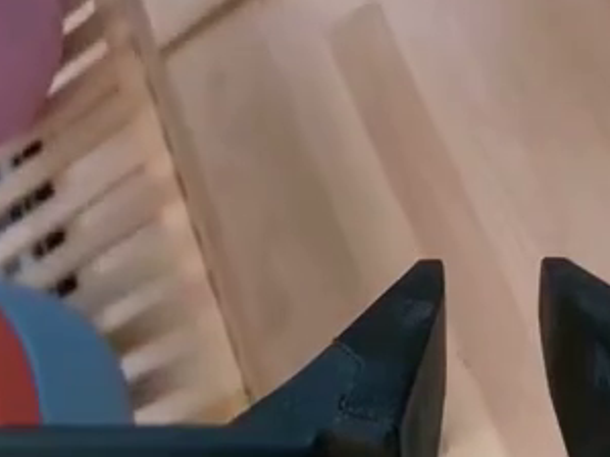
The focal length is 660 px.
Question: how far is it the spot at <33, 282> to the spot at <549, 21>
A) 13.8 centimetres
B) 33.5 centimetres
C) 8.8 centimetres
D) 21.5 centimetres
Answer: B

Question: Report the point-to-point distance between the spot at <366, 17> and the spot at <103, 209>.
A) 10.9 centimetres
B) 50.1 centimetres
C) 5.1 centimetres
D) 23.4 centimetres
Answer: D

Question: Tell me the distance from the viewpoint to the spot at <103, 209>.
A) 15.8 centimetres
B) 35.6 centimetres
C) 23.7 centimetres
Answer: B

